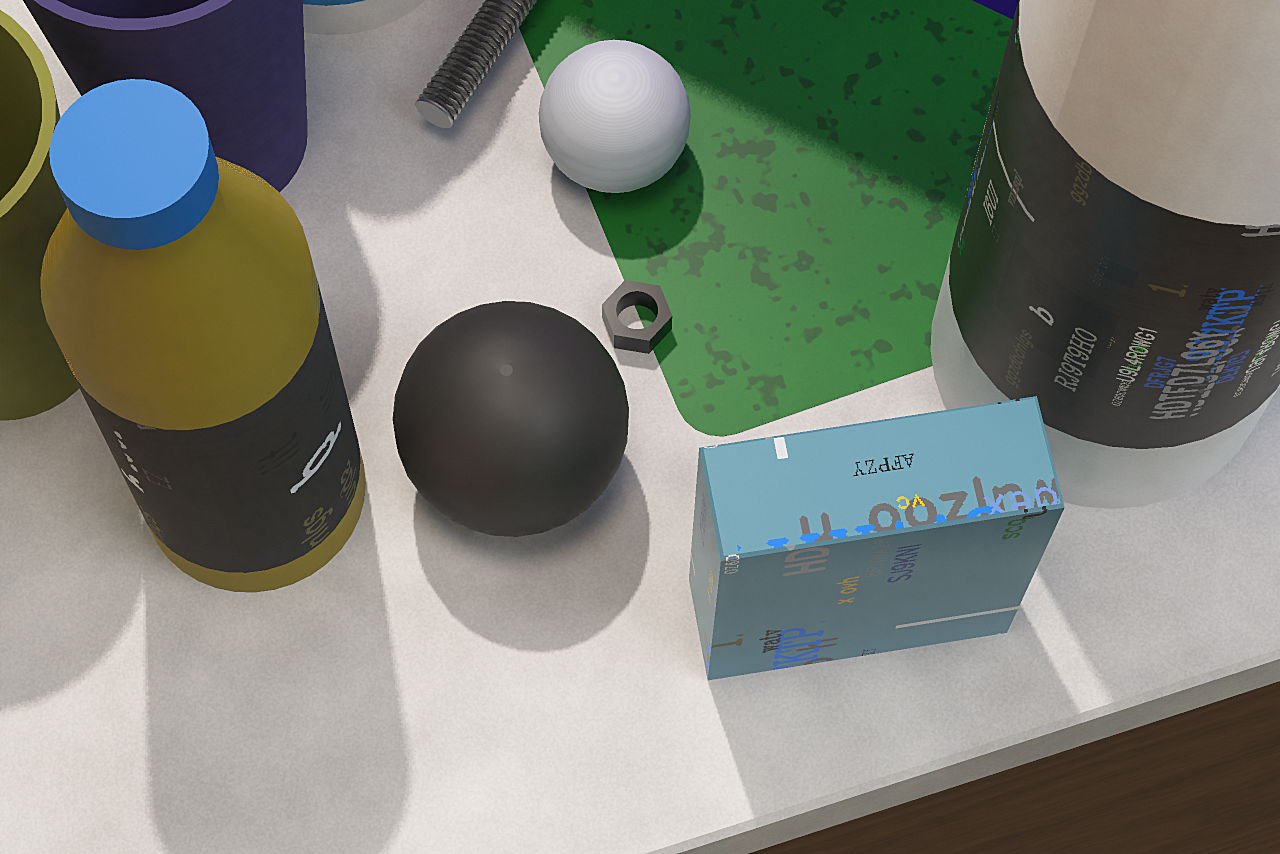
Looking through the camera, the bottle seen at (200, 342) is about 0.499 meters away.
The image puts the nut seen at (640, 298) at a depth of 0.647 meters.
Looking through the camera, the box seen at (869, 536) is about 0.533 meters away.
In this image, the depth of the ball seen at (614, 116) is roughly 0.630 meters.
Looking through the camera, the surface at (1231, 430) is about 0.599 meters away.
